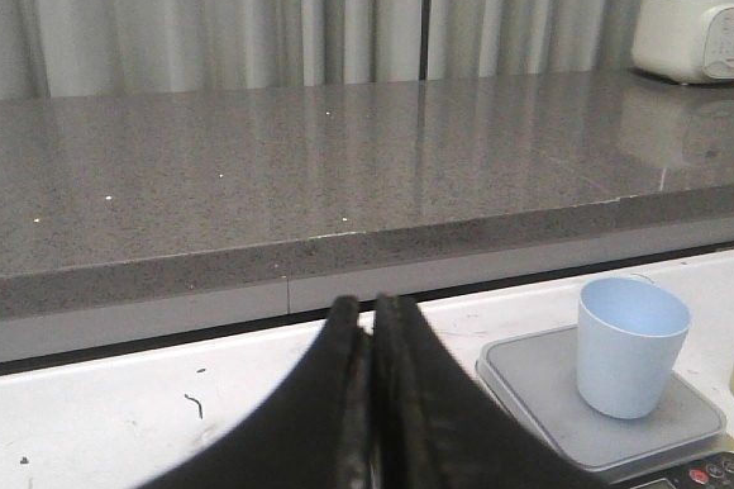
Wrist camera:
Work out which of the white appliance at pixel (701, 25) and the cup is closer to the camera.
the cup
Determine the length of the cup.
102 millimeters
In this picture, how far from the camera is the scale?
440 millimeters
